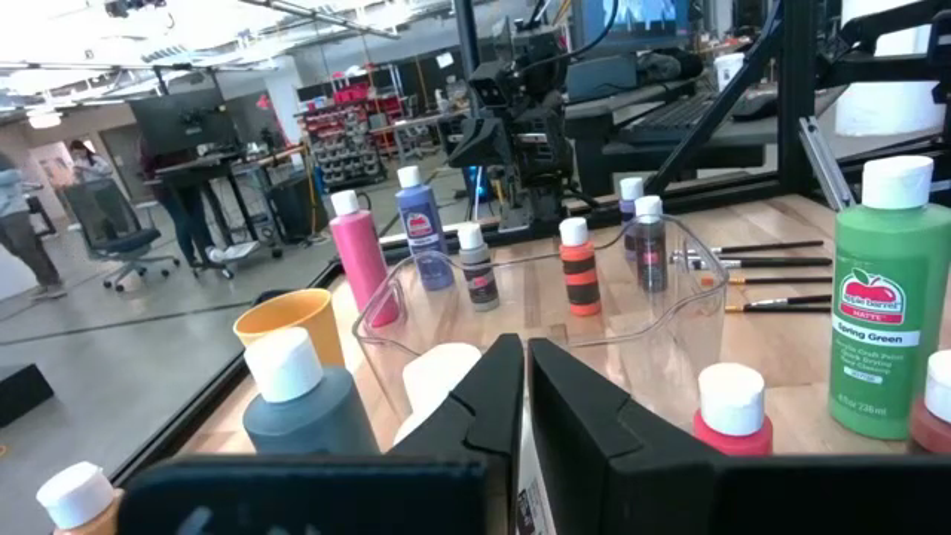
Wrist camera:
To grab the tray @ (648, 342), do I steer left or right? Right.
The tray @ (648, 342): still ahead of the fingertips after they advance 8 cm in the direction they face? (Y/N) Y.
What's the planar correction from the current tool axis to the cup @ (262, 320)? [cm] 20.0 cm to the left / 12.6 cm down.
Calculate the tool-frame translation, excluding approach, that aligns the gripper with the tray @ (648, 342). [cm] 9.8 cm to the right / 9.3 cm down.
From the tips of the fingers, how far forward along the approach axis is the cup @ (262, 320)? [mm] 280 mm.
